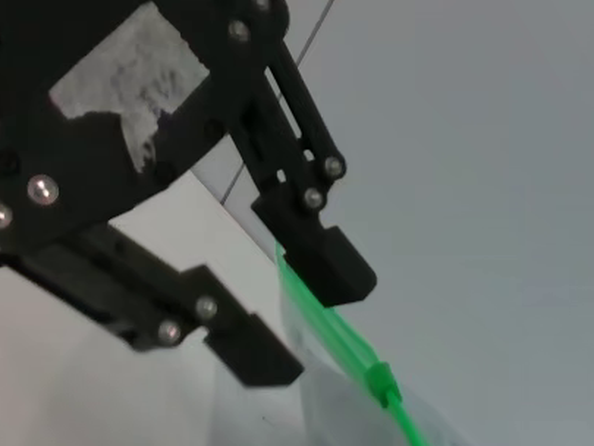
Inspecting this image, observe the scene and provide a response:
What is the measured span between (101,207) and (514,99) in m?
0.372

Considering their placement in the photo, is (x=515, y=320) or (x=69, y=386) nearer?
(x=69, y=386)

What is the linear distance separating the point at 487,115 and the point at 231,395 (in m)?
0.210

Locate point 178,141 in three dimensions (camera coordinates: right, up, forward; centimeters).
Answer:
(-2.0, 1.4, 14.9)

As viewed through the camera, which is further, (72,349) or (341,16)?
(341,16)

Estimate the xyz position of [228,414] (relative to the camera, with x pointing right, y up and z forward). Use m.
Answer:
(-0.032, -0.088, 0.408)

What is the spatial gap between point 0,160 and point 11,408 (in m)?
0.218

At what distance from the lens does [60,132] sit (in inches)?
5.55

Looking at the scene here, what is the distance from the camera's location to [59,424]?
1.116 ft

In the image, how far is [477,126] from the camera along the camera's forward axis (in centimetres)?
49.8

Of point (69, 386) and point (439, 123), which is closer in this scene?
point (69, 386)

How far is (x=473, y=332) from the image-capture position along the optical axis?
50.4 cm

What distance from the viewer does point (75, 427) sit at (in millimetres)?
343

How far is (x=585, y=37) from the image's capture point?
450 millimetres

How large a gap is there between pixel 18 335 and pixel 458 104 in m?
0.272

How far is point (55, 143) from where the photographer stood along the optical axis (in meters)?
0.141

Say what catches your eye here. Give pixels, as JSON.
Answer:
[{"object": "small green slider", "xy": [380, 380]}]

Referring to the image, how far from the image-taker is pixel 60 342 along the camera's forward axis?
38.0 cm
